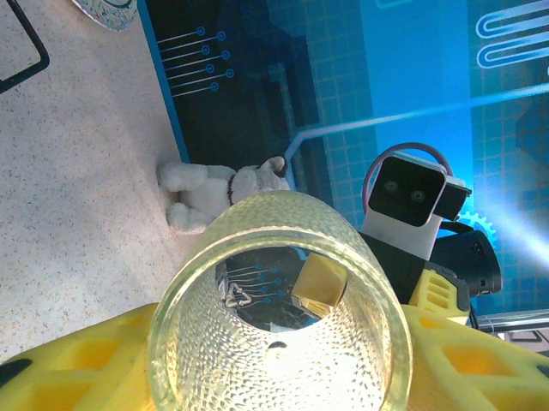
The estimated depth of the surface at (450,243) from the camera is 28.8 centimeters.
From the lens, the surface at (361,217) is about 76.4 centimeters away.
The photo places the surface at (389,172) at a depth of 22.2 centimeters.
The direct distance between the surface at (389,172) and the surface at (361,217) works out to 55.9 centimeters.
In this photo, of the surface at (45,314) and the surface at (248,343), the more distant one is the surface at (45,314).
